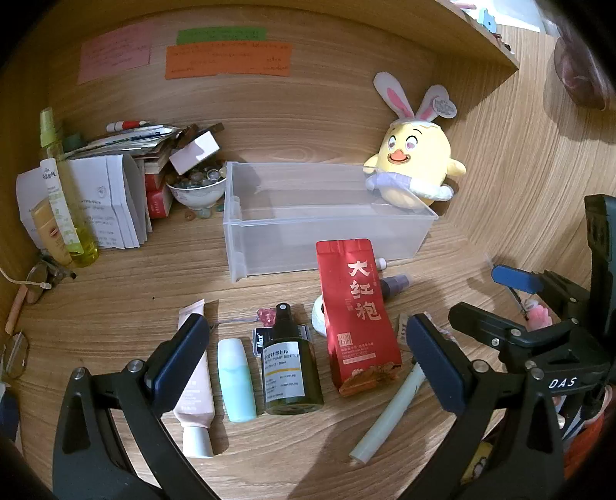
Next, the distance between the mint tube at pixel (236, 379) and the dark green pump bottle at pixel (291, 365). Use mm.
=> 49 mm.
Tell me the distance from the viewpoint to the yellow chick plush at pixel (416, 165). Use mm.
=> 359 mm.
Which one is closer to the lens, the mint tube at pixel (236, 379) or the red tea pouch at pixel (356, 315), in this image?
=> The mint tube.
